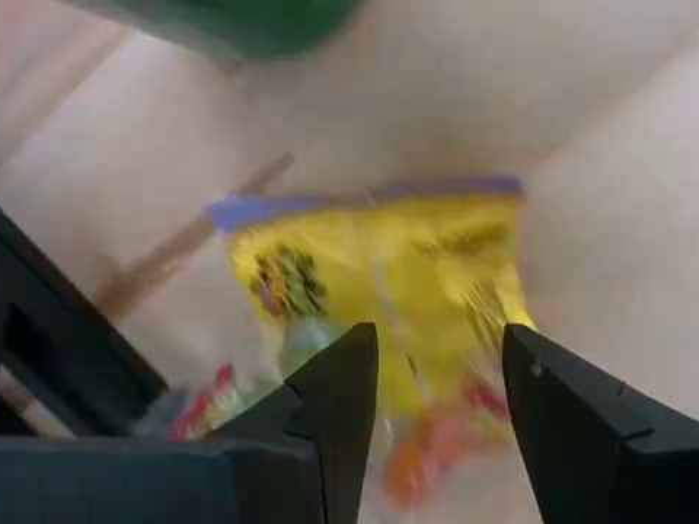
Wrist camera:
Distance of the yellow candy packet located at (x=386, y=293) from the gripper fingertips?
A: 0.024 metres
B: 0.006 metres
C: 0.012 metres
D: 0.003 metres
A

